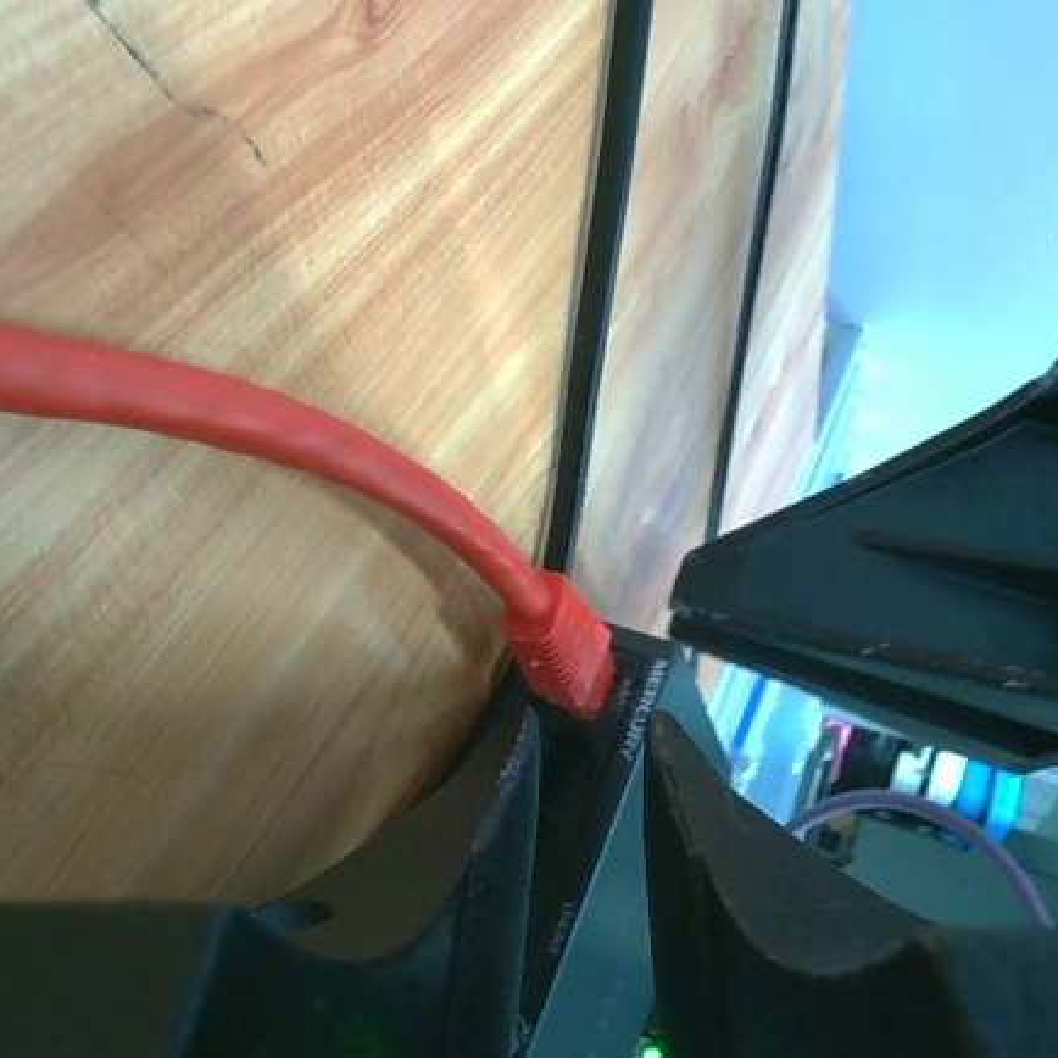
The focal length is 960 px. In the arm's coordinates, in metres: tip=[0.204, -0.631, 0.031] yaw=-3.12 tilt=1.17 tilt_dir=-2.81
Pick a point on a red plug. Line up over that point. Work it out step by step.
Red plug: at (559, 647)
Spot straight below the gripper: (578, 720)
Offset right in the image ≈ -0.005 m
Offset up in the image ≈ 0.018 m
Image right, in the arm's axes = (cos(yaw), sin(yaw)) = (cos(-3.12), sin(-3.12)) = (-1.000, -0.022)
Image up, in the arm's axes = (-sin(yaw), cos(yaw)) = (0.022, -1.000)
Move = offset right × image right + offset up × image up = -0.005 × (-1.000, -0.022) + 0.018 × (0.022, -1.000) = (0.005, -0.018) m
Target = tip + move = (0.204, -0.631) + (0.005, -0.018) = (0.209, -0.649) m
Distance to move = √(0.005² + (-0.018)²) = 0.019 m
Lined up before the move (within 0.02 m)? 0.019 < 0.02, so yes
